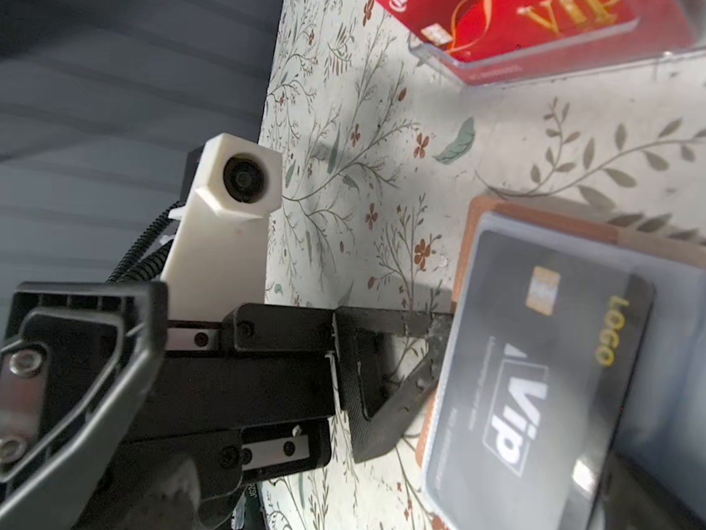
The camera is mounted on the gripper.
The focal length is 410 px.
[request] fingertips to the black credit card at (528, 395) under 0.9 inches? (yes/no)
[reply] no
